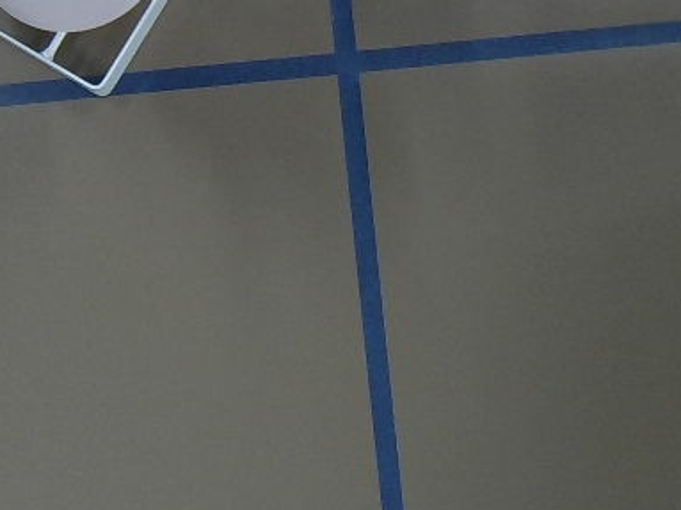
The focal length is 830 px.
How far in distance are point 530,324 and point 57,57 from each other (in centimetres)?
24.7

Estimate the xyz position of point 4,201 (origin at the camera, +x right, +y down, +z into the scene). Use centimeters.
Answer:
(-15.2, -2.4, 36.8)

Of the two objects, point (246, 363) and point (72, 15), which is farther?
point (246, 363)

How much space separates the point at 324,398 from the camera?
375 millimetres

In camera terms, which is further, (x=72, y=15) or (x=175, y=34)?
(x=175, y=34)

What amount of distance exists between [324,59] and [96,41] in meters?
0.10

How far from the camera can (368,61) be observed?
38.1 cm

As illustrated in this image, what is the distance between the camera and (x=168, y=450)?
36.9cm

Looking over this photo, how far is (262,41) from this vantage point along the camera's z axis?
0.38 m

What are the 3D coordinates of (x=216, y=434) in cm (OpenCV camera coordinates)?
(-5.6, 8.2, 37.1)

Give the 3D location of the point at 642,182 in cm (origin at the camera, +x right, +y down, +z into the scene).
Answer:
(13.8, -3.3, 38.7)

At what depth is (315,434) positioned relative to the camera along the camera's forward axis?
14.73 inches

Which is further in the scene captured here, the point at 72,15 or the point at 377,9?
the point at 377,9

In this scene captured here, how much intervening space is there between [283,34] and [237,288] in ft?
0.39

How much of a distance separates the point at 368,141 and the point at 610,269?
125mm

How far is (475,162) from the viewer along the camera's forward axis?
0.38m

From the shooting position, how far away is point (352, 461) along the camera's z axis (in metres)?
0.38

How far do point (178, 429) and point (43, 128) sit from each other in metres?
0.15

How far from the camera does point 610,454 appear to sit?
382 millimetres

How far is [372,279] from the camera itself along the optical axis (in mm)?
378

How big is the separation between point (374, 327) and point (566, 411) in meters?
0.10
